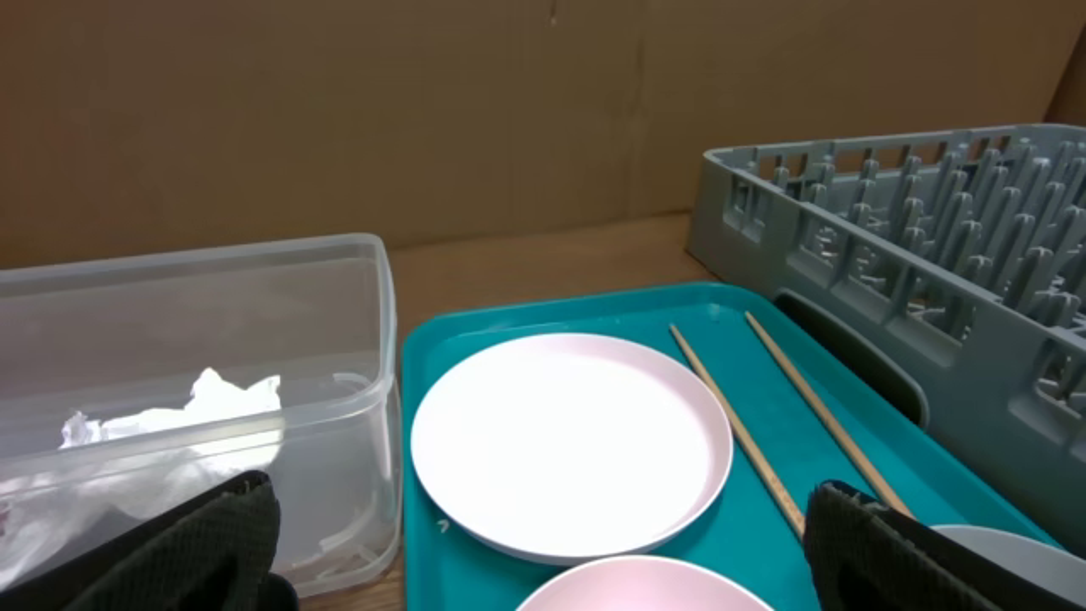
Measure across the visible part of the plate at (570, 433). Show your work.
True size ≈ 18.3 cm
Edges: (417, 476), (726, 417)
Size in the image = √((726 − 417)² + (476 − 417)²) = 315 px
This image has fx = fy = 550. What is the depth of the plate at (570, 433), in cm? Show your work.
Distance from the camera = focal length × true size ÷ size in the image = 550 × 18.3 ÷ 315 = 32.0 cm
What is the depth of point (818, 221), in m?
0.415
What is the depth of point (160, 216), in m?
0.525
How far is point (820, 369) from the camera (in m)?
0.394
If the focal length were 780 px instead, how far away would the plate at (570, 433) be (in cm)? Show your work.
Distance from the camera = focal length × true size ÷ size in the image = 780 × 18.3 ÷ 315 = 45.3 cm
